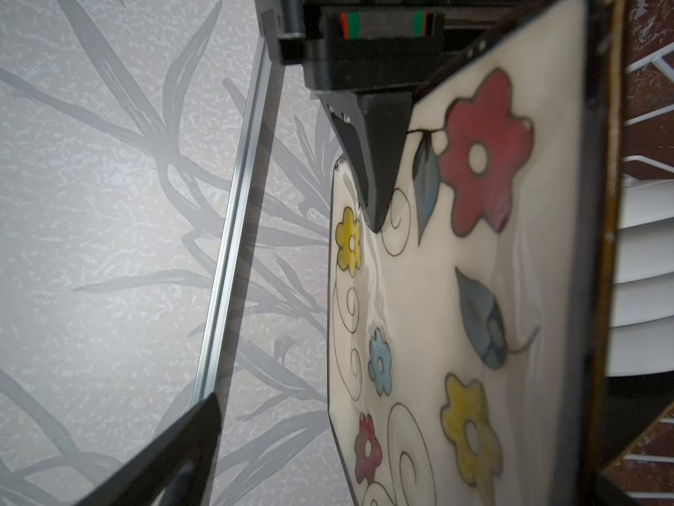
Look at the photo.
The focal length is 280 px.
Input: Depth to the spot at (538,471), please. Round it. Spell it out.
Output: six centimetres
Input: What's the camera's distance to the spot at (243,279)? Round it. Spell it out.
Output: fifty-three centimetres
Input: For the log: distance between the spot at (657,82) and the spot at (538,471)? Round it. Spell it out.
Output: thirty-nine centimetres
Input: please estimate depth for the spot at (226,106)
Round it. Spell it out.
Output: fifty-three centimetres
